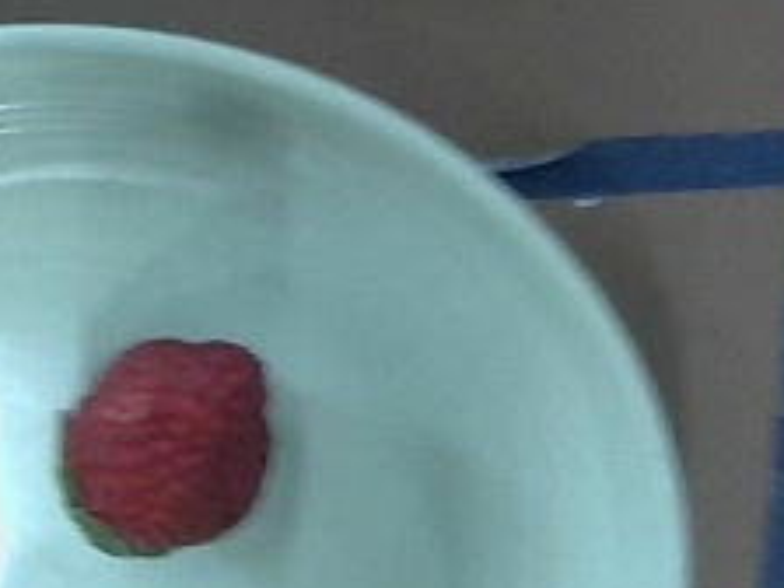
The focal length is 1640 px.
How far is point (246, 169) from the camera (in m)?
0.245
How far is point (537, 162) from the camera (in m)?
0.260
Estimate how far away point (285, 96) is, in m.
0.234
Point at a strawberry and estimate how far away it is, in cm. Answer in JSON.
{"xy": [162, 456], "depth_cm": 23.7}
